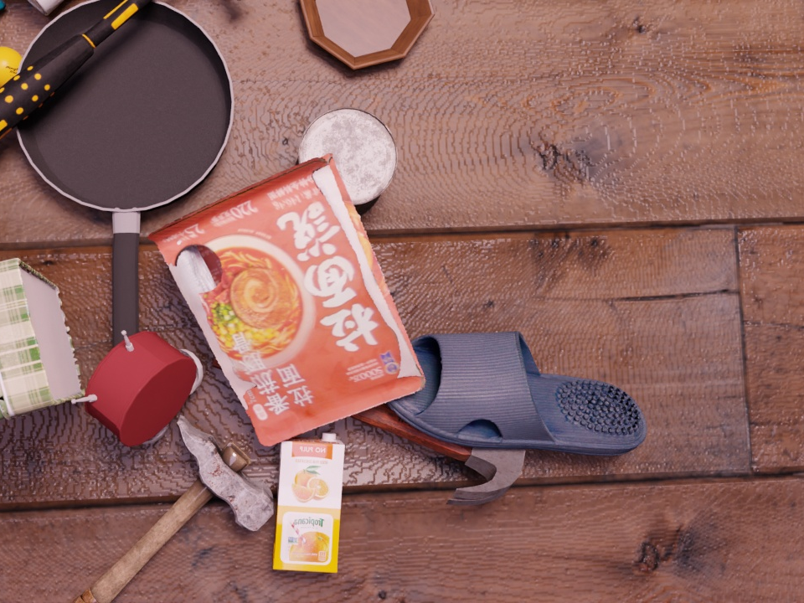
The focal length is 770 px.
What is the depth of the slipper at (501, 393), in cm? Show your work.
Edge pixels: (388, 404), (644, 421)
Physical size across the view ≈ 23.2 cm
Apparent size = √((644 - 388)² + (421 - 404)²) = 257 px
Depth = focal length × physical size / apparent size = 770 × 23.2 / 257 = 69.5 cm
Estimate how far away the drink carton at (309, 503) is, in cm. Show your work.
Edge pixels: (313, 438), (304, 571)
Physical size across the view ≈ 12.5 cm
Apparent size = √((313 - 304)² + (571 - 438)²) = 133 px
Depth = focal length × physical size / apparent size = 770 × 12.5 / 133 = 72.4 cm
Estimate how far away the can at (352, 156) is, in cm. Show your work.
Edge pixels: (310, 124), (388, 186)
Physical size across the view ≈ 9.3 cm
Apparent size = √((388 - 310)² + (186 - 124)²) = 100 px
Depth = focal length × physical size / apparent size = 770 × 9.3 / 100 = 71.6 cm
